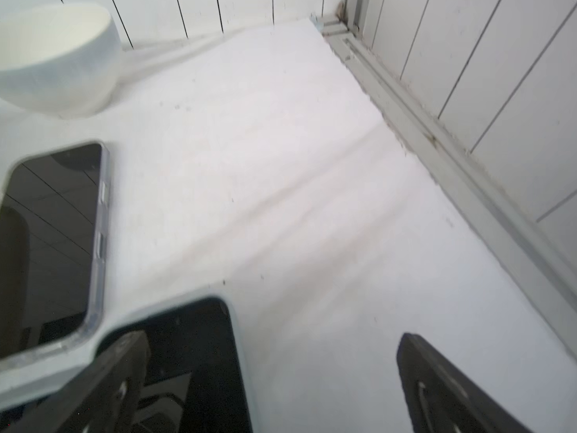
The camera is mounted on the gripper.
how far in front of the tool tip is the phone seen at column 33, row 306, along the approach
Answer:
46mm
how far in front of the tool tip is the white bowl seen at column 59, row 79, along the approach
Answer:
168mm
Determine the left-right offset of the white bowl from the fingertips.
Answer:
Left by 176mm
Vertically, in the tool's frame, how far is it from the tool tip's line to the white bowl?
Answer:
Up by 73mm
